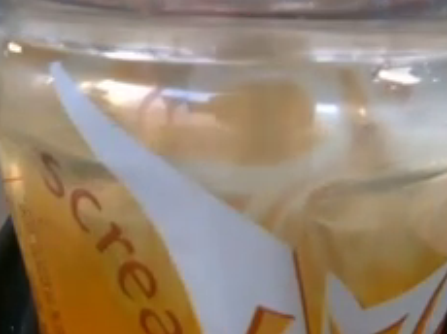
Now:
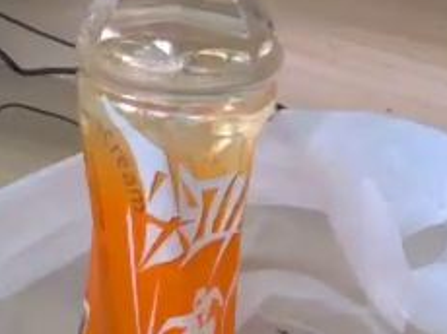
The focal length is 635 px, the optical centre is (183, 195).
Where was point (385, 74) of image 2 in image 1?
out of view
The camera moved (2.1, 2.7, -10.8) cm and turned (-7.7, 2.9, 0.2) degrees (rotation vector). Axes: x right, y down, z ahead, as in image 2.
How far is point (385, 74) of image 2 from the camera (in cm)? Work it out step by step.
In image 1: out of view, so can't triangulate
Estimated depth: about 50.9 cm
